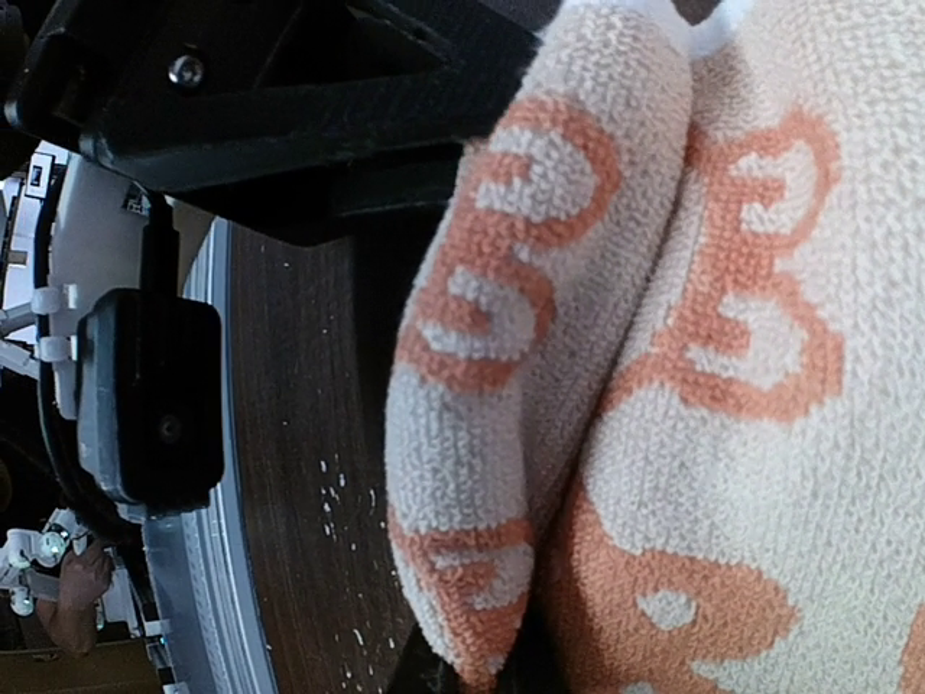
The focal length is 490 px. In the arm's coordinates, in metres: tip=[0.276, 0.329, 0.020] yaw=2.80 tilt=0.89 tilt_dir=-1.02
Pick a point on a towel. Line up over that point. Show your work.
Towel: pixel (656, 433)
Going straight down, the gripper lands at: (503, 594)
Gap right in the picture: about 0.037 m
Gap up in the picture: about 0.039 m
Picture right, in the arm's axes = (cos(yaw), sin(yaw)) = (cos(2.80), sin(2.80)) = (-0.942, 0.335)
Picture up, in the arm's axes = (-sin(yaw), cos(yaw)) = (-0.335, -0.942)
Move = gap right * picture right + gap up * picture up = 0.037 * (-0.942, 0.335) + 0.039 * (-0.335, -0.942) = (-0.048, -0.024) m
Goal = tip + move = (0.276, 0.329) + (-0.048, -0.024) = (0.228, 0.305) m
Distance to move = sqrt((-0.048)^2 + (-0.024)^2) = 0.054 m
Lined up before moving (within 0.02 m)? 0.054 >= 0.02, so no
